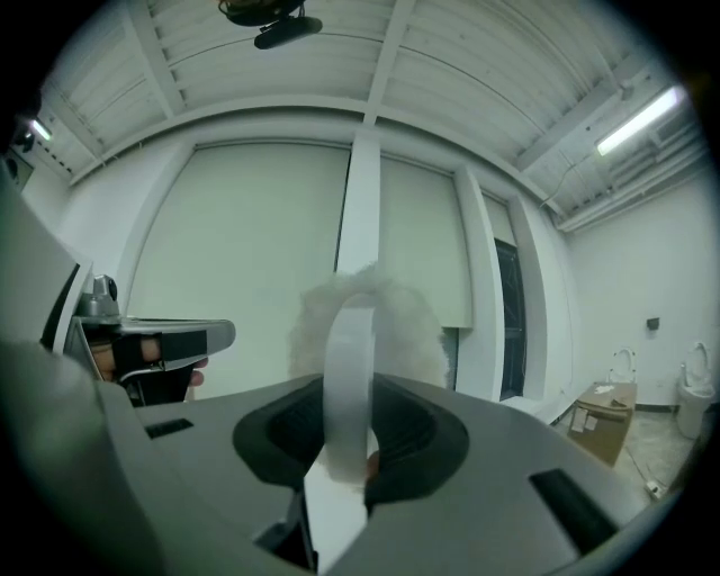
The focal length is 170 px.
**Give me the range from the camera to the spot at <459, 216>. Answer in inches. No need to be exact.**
Looks like 41 inches.

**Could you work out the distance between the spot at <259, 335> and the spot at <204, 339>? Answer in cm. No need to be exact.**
That's roughly 74 centimetres.

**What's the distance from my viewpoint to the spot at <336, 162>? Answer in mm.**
Looks like 944 millimetres.

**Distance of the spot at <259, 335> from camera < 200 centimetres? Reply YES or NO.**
YES

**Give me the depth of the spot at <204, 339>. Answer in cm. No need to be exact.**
The spot at <204, 339> sits about 12 centimetres away.

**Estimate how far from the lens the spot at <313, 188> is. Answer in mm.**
The depth is 896 millimetres.

